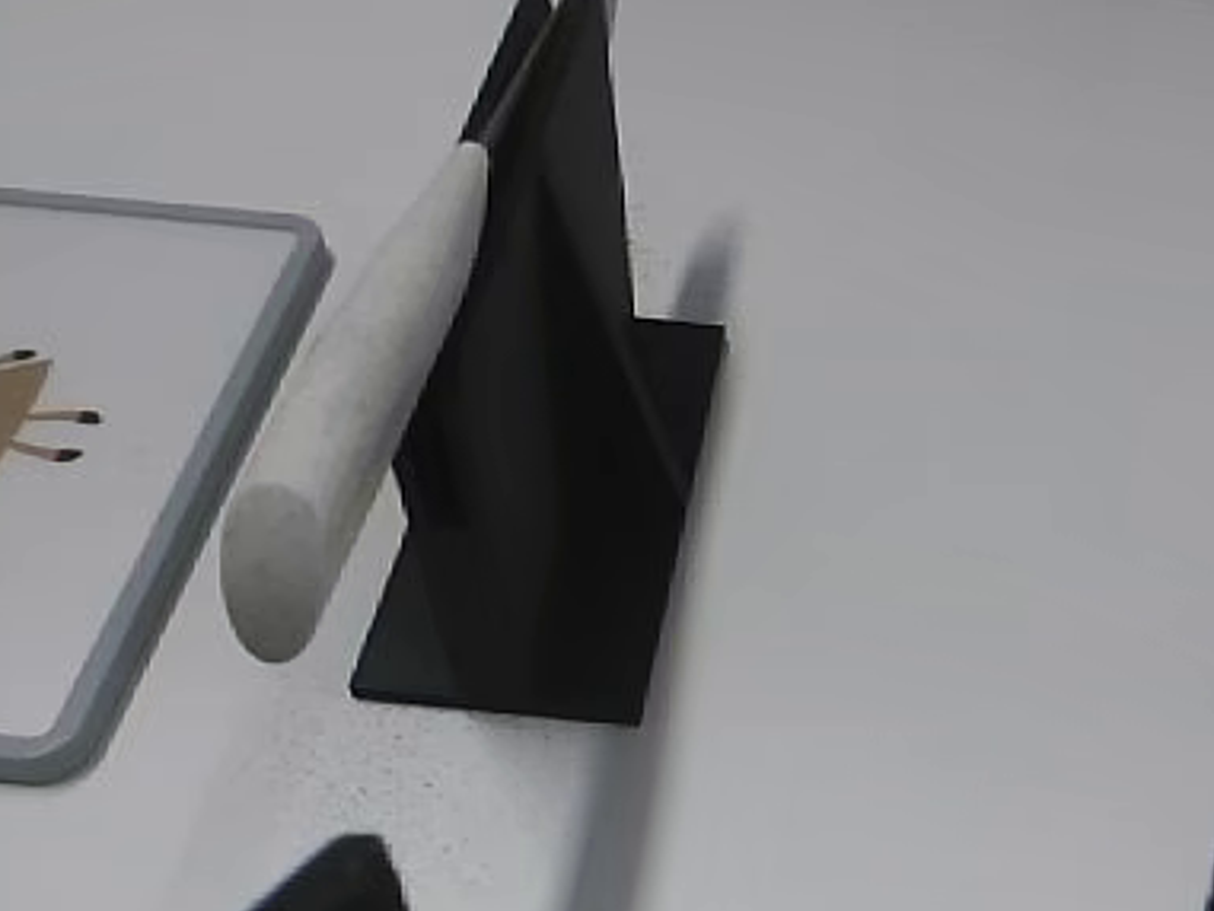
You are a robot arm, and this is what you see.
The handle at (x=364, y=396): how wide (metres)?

~0.022 m

